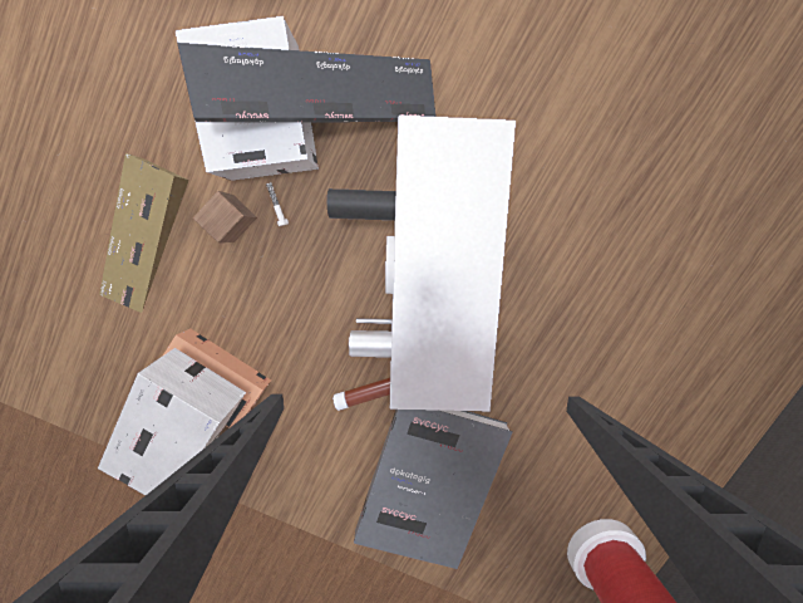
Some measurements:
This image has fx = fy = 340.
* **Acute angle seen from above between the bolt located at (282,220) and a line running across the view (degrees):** 73 deg
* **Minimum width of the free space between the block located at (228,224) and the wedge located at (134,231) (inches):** 1.3 inches
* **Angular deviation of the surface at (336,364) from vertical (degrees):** 90 deg
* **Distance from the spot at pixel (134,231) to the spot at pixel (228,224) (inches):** 4.2 inches
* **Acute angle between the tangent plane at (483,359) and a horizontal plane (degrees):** 0 deg
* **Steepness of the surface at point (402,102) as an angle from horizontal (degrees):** 21 deg
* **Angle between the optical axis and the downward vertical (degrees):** 11 deg
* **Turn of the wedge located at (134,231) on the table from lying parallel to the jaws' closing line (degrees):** 65 deg
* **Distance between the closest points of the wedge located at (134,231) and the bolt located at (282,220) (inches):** 3.1 inches
